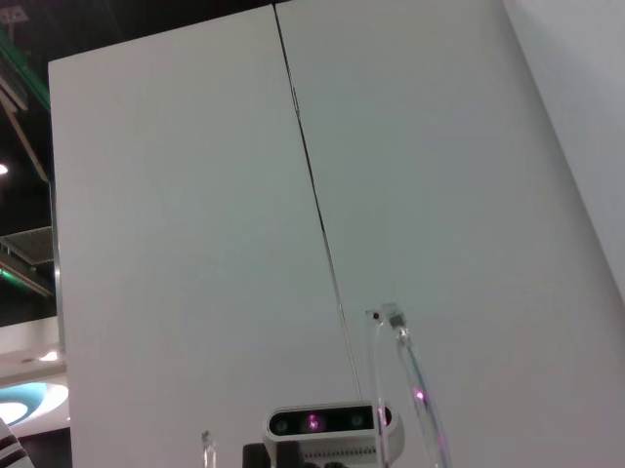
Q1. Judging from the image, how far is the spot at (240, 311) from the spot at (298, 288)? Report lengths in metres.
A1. Estimated: 0.084 m.

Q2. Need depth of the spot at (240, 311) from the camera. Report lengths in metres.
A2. 0.804 m, roughly.

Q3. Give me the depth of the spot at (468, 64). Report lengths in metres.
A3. It's 0.896 m away.

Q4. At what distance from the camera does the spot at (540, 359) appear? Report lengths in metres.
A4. Around 0.766 m.

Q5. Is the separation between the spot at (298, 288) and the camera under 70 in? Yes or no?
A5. Yes.

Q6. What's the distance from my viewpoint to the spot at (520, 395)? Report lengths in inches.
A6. 29.7 in.

